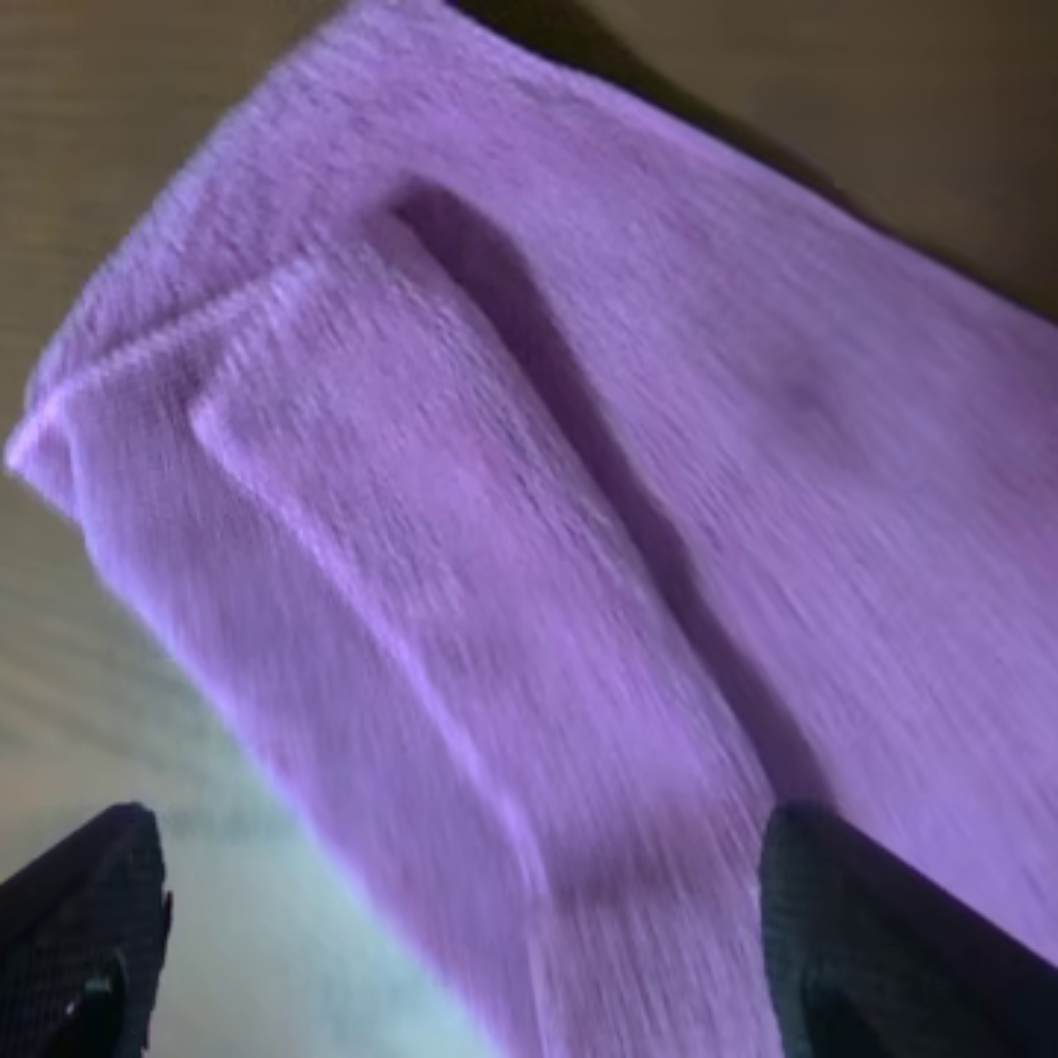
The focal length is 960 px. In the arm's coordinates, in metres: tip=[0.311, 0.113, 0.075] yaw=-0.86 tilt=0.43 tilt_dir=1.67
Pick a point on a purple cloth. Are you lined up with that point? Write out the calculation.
Purple cloth: at (624, 518)
Going straight down, the gripper lands at: (612, 639)
Error right in the image ≈ 0.001 m
Error up in the image ≈ 0.021 m
Image right, in the arm's axes = (cos(yaw), sin(yaw)) = (cos(-0.86), sin(-0.86)) = (0.652, -0.758)
Image up, in the arm's axes = (-sin(yaw), cos(yaw)) = (0.758, 0.652)
Move = error right × image right + error up × image up = 0.001 × (0.652, -0.758) + 0.021 × (0.758, 0.652) = (0.017, 0.013) m
Goal = tip + move = (0.311, 0.113) + (0.017, 0.013) = (0.328, 0.126) m
Distance to move = √(0.017² + 0.013²) = 0.021 m
Lined up (within 0.02 m)? 0.021 ≥ 0.02, so no
